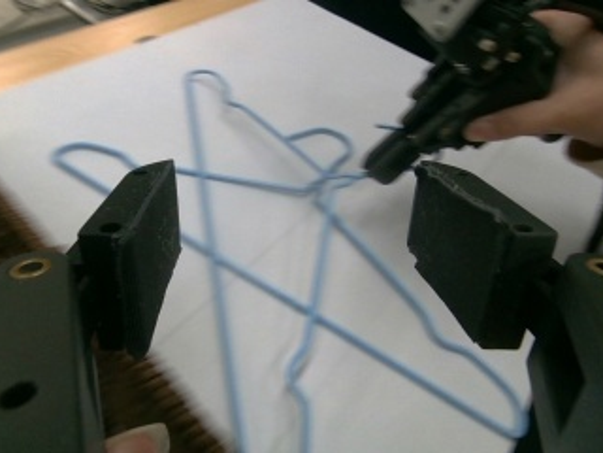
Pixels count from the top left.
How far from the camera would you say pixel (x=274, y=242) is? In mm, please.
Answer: Somewhere near 318 mm.
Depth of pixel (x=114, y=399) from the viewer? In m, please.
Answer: Somewhere near 0.175 m.
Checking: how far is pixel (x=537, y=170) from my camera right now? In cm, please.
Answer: Close to 45.1 cm.
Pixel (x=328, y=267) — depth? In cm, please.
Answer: 31.4 cm from the camera.
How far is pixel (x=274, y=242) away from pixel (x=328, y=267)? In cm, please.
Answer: About 4.6 cm, straight-line.
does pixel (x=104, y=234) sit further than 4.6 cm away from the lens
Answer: yes
